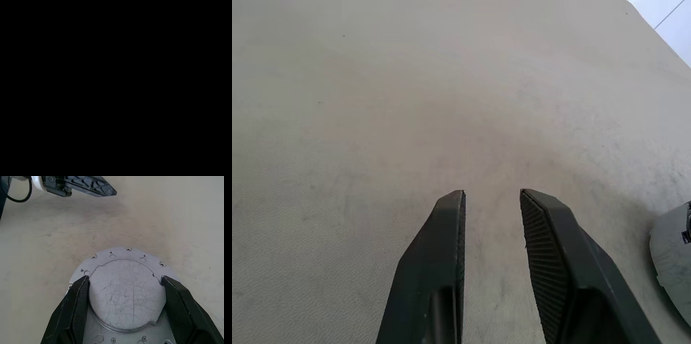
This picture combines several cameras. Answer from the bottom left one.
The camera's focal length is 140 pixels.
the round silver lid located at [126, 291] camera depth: 96 millimetres
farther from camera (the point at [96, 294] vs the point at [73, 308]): the point at [96, 294]
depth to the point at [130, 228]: 183 millimetres
